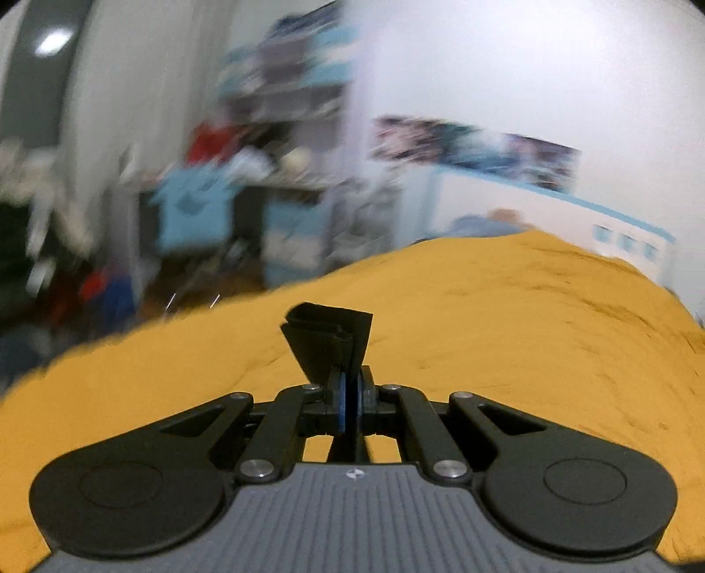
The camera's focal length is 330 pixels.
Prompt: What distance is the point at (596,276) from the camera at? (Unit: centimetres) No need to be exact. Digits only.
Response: 121

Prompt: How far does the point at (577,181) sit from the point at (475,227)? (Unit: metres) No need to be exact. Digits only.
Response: 0.80

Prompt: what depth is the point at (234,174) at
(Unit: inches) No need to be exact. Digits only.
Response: 77

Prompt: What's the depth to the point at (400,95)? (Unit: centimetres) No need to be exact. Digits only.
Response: 186

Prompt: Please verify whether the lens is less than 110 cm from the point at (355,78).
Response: nope

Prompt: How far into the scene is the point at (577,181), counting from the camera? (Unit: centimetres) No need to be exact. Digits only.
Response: 152

